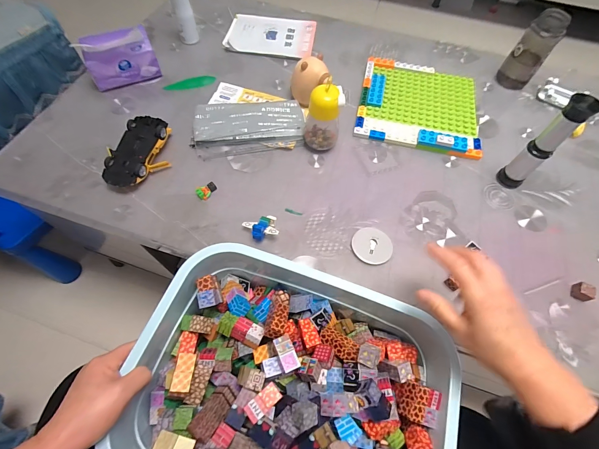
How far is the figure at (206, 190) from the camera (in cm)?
52.5
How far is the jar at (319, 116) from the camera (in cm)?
54.8
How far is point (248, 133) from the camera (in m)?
0.579
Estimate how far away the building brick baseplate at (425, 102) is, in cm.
64.3
